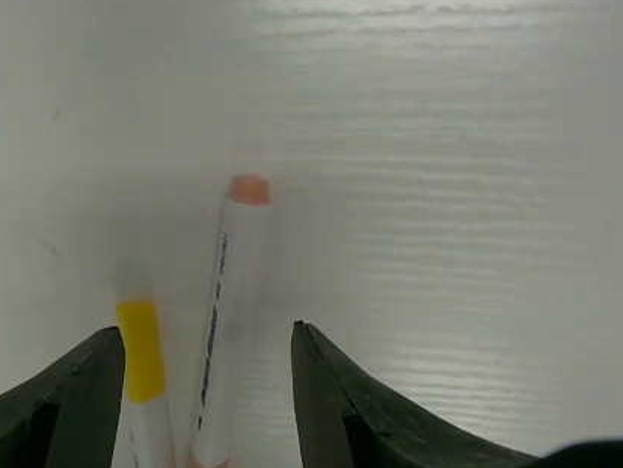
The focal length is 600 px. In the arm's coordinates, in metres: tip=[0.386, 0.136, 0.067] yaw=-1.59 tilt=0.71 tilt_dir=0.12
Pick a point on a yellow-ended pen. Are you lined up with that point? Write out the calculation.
Yellow-ended pen: at (150, 415)
Spot straight below the gripper: (224, 305)
Gap right in the image ≈ -0.025 m
Gap up in the image ≈ -0.037 m
Image right, in the arm's axes = (cos(yaw), sin(yaw)) = (cos(-1.59), sin(-1.59)) = (-0.019, -1.000)
Image up, in the arm's axes = (-sin(yaw), cos(yaw)) = (1.000, -0.019)
Move = gap right · image right + gap up · image up = -0.025 · (-0.019, -1.000) + (-0.037) · (1.000, -0.019) = (-0.037, 0.026) m
Target = tip + move = (0.386, 0.136) + (-0.037, 0.026) = (0.349, 0.162) m
Distance to move = √((-0.037)² + 0.026²) = 0.045 m
Lined up (within 0.02 m)? 0.045 ≥ 0.02, so no
